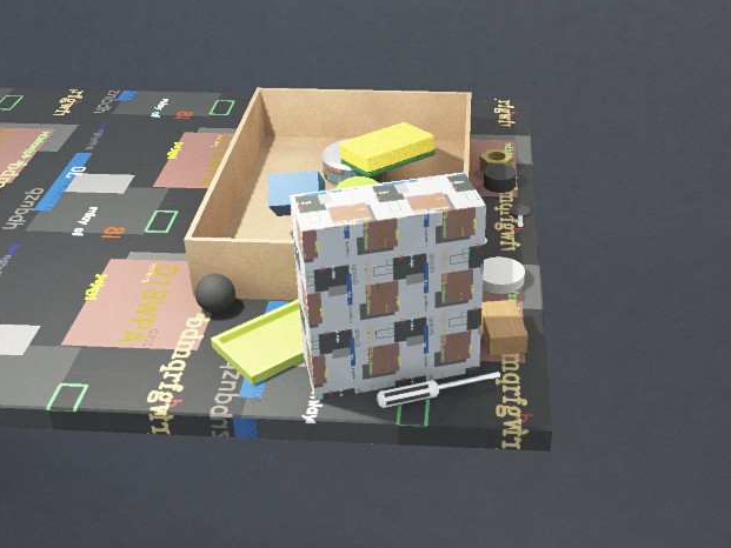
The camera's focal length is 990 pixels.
How far is the tray at pixel <264, 343> from me, looking through this camera? [centimeters] Roughly is fine.
approximately 102cm
How far is the block at pixel <291, 186> from me, looking through this camera? [centimeters] Roughly is fine.
approximately 113cm
How far is pixel <453, 336> from me, looking through this camera? [centimeters] Roughly is fine.
approximately 95cm
How far is the box at pixel <390, 282> from me, looking through this camera? [centimeters] Roughly is fine.
approximately 89cm
How far is pixel <2, 221> from me, looking through this camera? [centimeters] Roughly is fine.
approximately 125cm
How far is the ball at pixel <214, 293> from me, looking through this camera? [centimeters] Roughly is fine.
approximately 105cm
Please report the distance between the lens and pixel <474, 453>. [centimeters] Roughly is fine.
approximately 204cm
What's the as-the-crow-flies distance from pixel <316, 167> to the ball at pixel <214, 293>? [centimeters] Roughly is fine.
approximately 35cm
